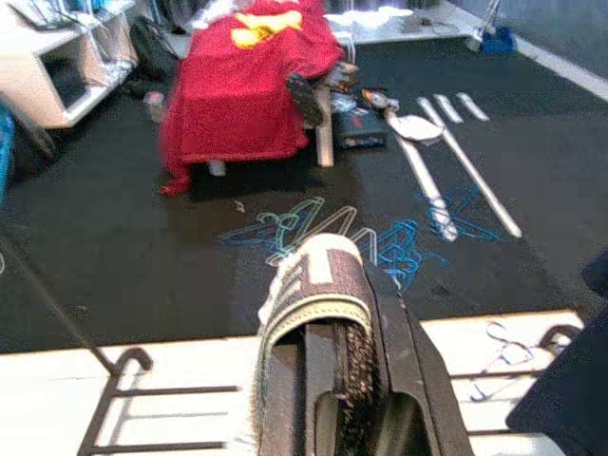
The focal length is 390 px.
What distance separates the point at column 502, row 352 from the camera (millimeters)? Use a full sentence. Answer: By my estimate, the point at column 502, row 352 is 894 millimeters from the camera.
The point at column 330, row 338 — depth (millimeters)? Use a full sentence. Answer: The camera depth at the point at column 330, row 338 is 70 millimeters.
what depth is the point at column 530, row 332 at
[millimeters] Use a full sentence. Answer: The range from the camera to the point at column 530, row 332 is 928 millimeters.
